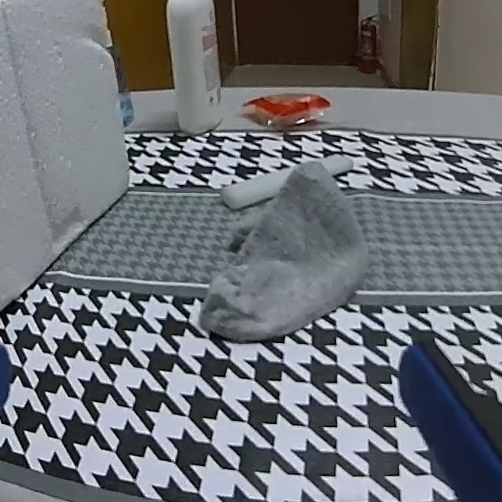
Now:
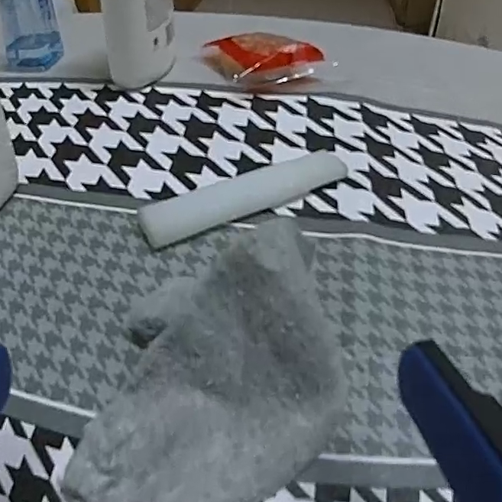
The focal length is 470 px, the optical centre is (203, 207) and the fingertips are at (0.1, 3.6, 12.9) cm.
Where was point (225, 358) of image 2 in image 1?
[293, 236]
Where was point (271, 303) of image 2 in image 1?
[317, 197]
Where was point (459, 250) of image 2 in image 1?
[433, 199]
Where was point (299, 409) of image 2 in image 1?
[341, 256]
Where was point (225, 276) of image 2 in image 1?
[288, 190]
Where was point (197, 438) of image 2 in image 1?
[283, 282]
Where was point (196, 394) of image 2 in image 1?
[277, 262]
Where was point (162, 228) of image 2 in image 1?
[238, 196]
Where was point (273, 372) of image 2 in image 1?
[323, 236]
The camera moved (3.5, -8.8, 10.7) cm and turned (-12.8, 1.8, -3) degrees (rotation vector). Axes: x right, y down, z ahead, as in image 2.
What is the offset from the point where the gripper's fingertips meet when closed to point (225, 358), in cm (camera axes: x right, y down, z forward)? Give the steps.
Same point in image 1: (293, 236)
Lens distortion: small
With the camera's turn undone = (293, 236) rotated by (12.8, -1.8, 3) degrees = (280, 135)
Disparity in y = 135 - 358 = -223 px
Pixels from centre = 135 - 207 = -72 px
Depth = (focal length · move down - pixels from centre · move ahead) / disparity = (470 · (-8.8) - (-72) · 10.7) / (-223) = (-4136 - (-770.4)) / (-223) = -3365.6 / (-223) = 15.1 cm
Right of the camera ≈ 0.7 cm
Down from the camera ≈ 5.1 cm
From the fingertips = (right, down, depth) - fingertips = (0.7, 5.1, 15.1) - (0.1, 3.6, 12.9) = (0.6, 1.5, 2.2) cm
Between the fingers? no
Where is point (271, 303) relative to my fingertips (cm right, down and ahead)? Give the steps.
Same point in image 1: (317, 197)
Lens distortion: small
With the camera's turn undone = (317, 197) rotated by (12.8, -1.8, 3) degrees = (308, 96)
Disparity in y = 96 - 303 = -207 px
Pixels from centre = 96 - 207 = -111 px
Depth = (focal length · move down - pixels from centre · move ahead) / disparity = (470 · (-8.8) - (-111) · 10.7) / (-207) = (-4136 - (-1187.7)) / (-207) = -2948.3 / (-207) = 14.2 cm
Right of the camera = (x - centre x) · depth / focal length = (271 - 203) · 14.2 / 470 = 2.1 cm
Down from the camera = (y - centre y) · depth / focal length = (303 - 207) · 14.2 / 470 = 2.9 cm
From the fingertips = (right, down, depth) - fingertips = (2.1, 2.9, 14.2) - (0.1, 3.6, 12.9) = (2.0, -0.7, 1.3) cm
Between the fingers? maybe
